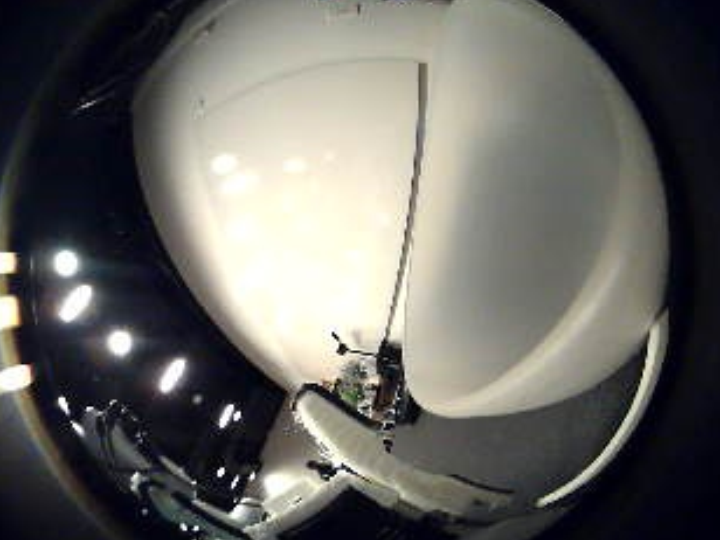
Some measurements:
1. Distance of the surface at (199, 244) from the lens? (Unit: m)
About 1.247 m.
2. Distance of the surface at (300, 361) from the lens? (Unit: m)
About 2.116 m.
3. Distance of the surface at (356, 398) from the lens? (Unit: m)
About 1.485 m.
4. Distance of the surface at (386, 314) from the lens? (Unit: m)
About 1.166 m.
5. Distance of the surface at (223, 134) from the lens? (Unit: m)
About 0.620 m.
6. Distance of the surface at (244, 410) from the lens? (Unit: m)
About 3.123 m.
